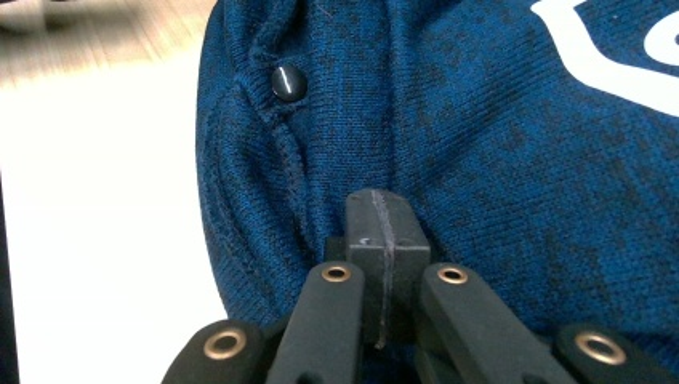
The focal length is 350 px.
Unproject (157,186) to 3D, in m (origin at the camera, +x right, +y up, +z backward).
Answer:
(-0.076, 0.002, -0.146)

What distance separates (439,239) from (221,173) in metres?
0.074

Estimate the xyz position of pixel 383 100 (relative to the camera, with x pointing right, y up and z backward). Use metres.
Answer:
(0.016, 0.034, -0.128)

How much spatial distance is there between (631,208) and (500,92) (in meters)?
0.047

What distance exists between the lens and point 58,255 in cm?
13.6

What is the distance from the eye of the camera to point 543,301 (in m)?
0.086

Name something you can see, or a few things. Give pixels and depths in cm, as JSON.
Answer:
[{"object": "small dark button", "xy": [289, 82], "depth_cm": 14.0}, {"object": "blue knit", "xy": [495, 160], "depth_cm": 9.9}]

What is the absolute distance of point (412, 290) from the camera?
0.257 feet

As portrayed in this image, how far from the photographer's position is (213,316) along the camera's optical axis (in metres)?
0.099

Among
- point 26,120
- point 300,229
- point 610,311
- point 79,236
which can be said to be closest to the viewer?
point 610,311

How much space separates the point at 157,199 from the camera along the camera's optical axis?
142 mm

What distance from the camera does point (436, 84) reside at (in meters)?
0.122

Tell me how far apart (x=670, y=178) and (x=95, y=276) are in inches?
7.08

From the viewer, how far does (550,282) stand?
3.39 inches

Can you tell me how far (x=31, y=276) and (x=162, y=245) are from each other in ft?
0.172

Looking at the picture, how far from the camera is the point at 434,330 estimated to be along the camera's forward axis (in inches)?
2.66

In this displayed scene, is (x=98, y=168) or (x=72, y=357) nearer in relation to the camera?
(x=72, y=357)

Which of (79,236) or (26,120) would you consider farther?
(26,120)
